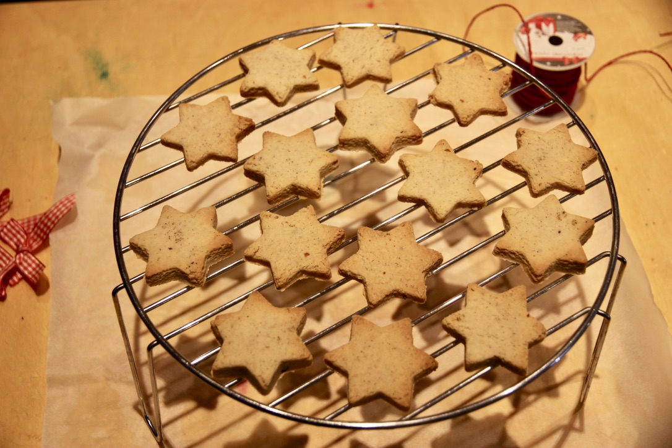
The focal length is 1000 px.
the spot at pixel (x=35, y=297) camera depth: 27 inches
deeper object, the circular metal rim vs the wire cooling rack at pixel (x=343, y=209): the wire cooling rack
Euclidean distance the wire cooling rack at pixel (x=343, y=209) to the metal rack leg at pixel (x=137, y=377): 6 inches
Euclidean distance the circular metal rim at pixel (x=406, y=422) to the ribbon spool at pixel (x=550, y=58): 12 inches
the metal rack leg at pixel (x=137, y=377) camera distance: 24 inches
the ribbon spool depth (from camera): 29 inches
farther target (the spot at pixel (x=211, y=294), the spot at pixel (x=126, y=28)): the spot at pixel (x=126, y=28)
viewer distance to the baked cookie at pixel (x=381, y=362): 22 inches
